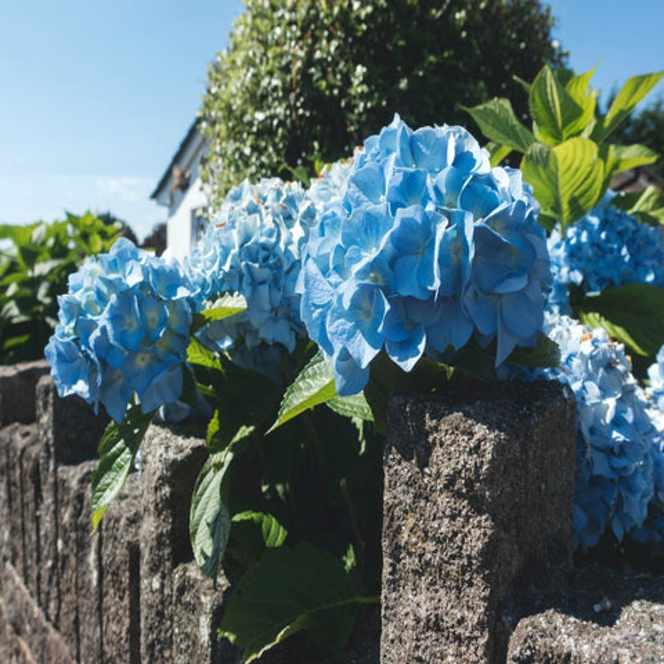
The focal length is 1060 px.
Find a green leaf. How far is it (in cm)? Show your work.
Location: (116, 458)
Endpoints: (93, 529), (139, 406)
Apparent size = √((139 - 93)² + (529 - 406)²) = 131 px
Physical size ≈ 12.2 cm
Depth = focal length · physical size / apparent size = 1060 · 12.2 / 131 = 98.7 cm
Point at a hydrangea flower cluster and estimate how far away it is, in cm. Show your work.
Location: (422, 255)
Endpoints: (317, 340), (519, 174)
Apparent size = √((519 - 317)² + (340 - 174)²) = 261 px
Physical size ≈ 18.8 cm
Depth = focal length · physical size / apparent size = 1060 · 18.8 / 261 = 76.4 cm
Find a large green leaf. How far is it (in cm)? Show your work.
Location: (213, 501)
Endpoints: (201, 570), (241, 426)
Apparent size = √((241 - 201)² + (570 - 426)²) = 149 px
Physical size ≈ 13.2 cm
Depth = focal length · physical size / apparent size = 1060 · 13.2 / 149 = 93.9 cm
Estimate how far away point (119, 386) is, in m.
0.933
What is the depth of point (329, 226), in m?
0.800
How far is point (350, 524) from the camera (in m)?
1.027
